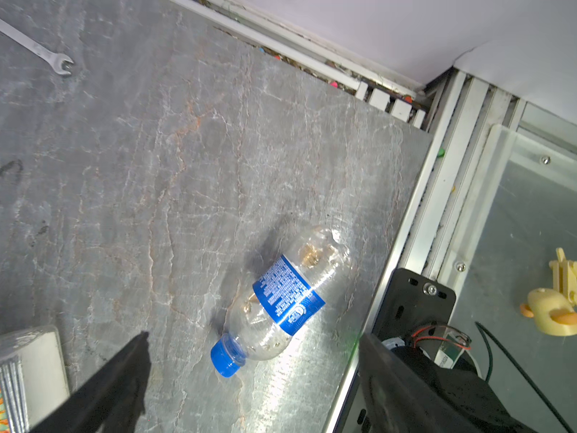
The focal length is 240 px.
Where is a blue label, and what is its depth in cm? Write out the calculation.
Position in the image: (285, 295)
Edges: (267, 312), (304, 280)
Apparent size = sqrt((304 - 267)**2 + (312 - 280)**2) = 49 px
Actual size ~ 4.1 cm
Distance = focal length * actual size / apparent size = 240 * 4.1 / 49 = 20.1 cm
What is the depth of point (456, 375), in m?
0.205
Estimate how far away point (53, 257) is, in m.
0.255
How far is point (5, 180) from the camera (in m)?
0.255
